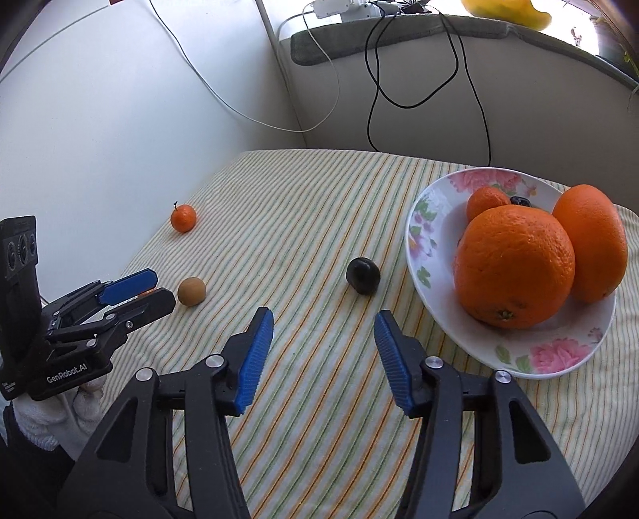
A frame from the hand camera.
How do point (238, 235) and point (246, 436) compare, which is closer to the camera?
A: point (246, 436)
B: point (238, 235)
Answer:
A
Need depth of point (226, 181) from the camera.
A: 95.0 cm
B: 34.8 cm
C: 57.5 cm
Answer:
B
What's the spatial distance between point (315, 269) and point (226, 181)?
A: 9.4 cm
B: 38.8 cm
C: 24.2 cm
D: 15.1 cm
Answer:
C
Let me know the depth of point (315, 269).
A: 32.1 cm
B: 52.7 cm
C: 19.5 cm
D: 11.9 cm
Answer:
C
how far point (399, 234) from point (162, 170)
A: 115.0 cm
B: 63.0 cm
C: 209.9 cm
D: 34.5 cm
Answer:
D
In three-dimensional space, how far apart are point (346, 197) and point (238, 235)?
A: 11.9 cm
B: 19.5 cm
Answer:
A
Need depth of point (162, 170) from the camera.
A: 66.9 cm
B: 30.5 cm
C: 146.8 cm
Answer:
B
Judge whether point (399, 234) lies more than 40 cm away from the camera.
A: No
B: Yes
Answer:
A
